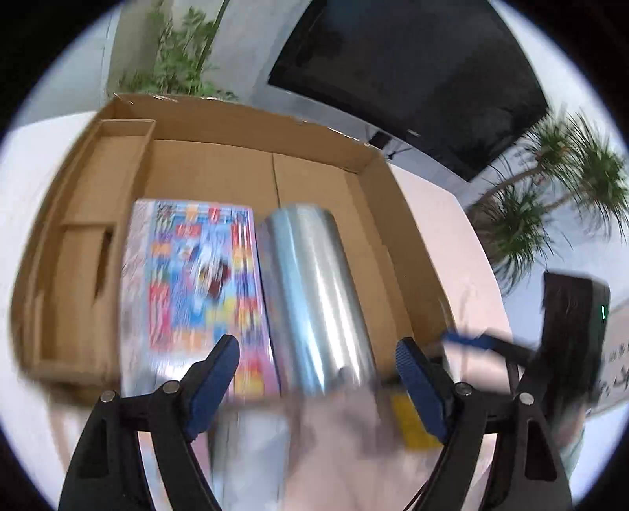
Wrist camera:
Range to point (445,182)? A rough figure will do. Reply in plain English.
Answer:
In this image, the depth of point (445,182) is roughly 126 cm.
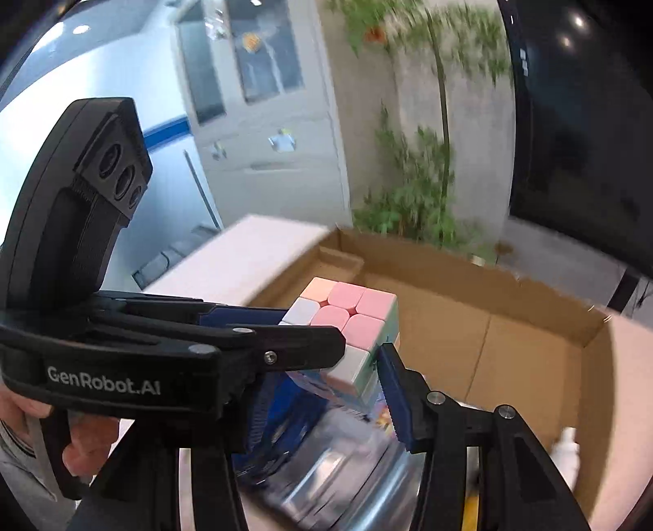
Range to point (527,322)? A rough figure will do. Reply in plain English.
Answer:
In this image, the depth of point (527,322) is roughly 27 cm.
